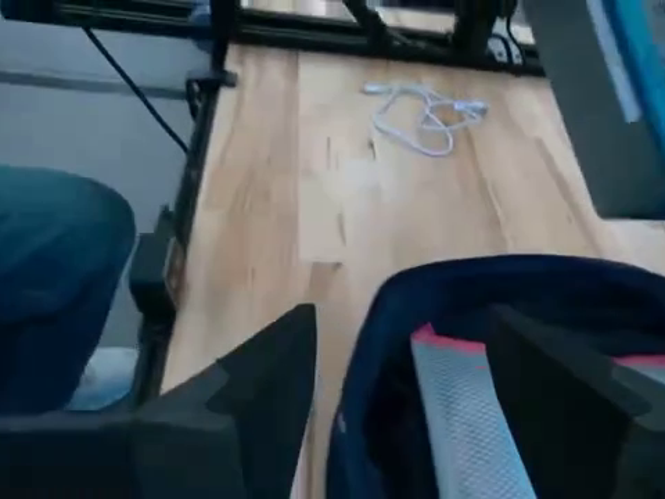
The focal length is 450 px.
Q1. In this image, is the spot at pixel (x=144, y=121) over 68 cm away from the camera?
A1. yes

Q2. In this image, is the spot at pixel (x=143, y=388) over 16 cm away from the camera?
A2. yes

Q3. In this image, is the spot at pixel (x=290, y=175) over 20 cm away from the camera?
A3. yes

Q4. In this image, is the spot at pixel (x=640, y=228) over 27 cm away from the camera?
A4. yes

Q5. In this image, is the spot at pixel (x=664, y=39) over 100 cm away from the camera?
A5. yes

